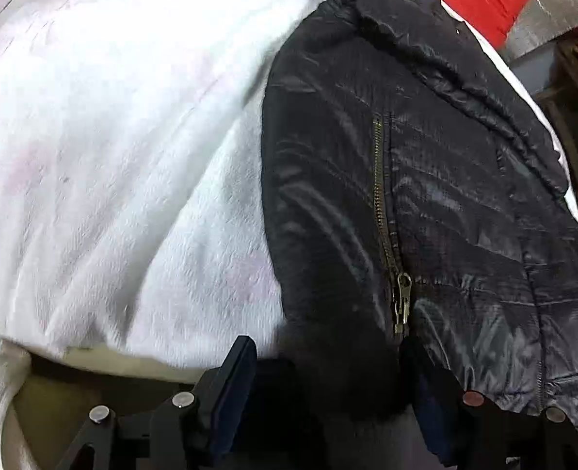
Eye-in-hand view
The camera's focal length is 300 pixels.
depth from camera for the white fluffy blanket located at (108, 151)
Approximately 14.8 centimetres
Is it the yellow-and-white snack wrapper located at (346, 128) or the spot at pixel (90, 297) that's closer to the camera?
I can't tell, because I don't see any yellow-and-white snack wrapper.
Less than 7 centimetres from the camera: is that where the spot at pixel (107, 268) is?
No
Tell me how far into the scene the dark quilted jacket located at (424, 175) sits, measured from the camera.
Approximately 19.1 centimetres
